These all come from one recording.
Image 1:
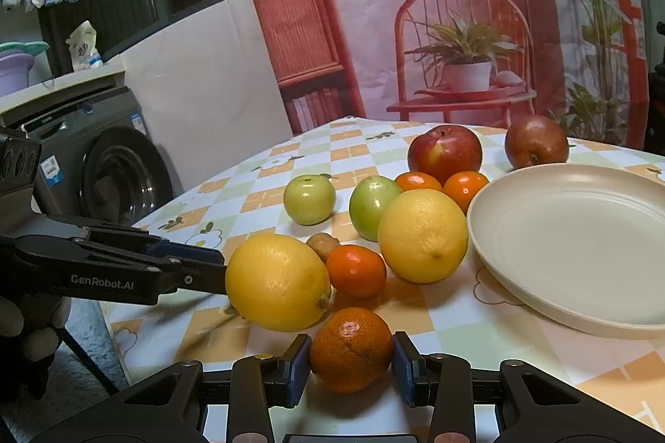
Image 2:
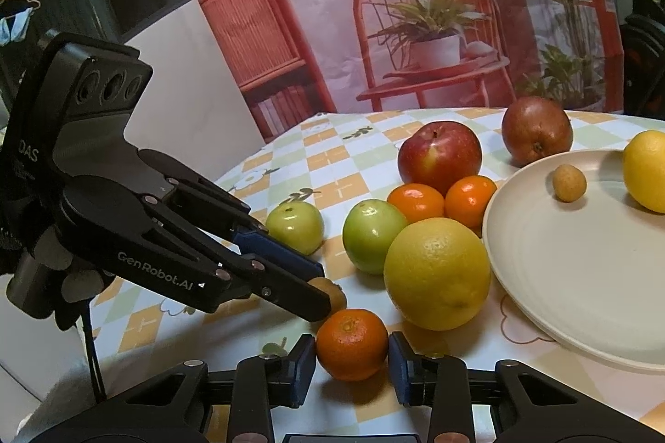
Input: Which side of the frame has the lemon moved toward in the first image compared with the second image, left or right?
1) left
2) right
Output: 1)
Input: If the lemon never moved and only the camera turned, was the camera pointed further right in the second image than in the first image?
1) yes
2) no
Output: 2)
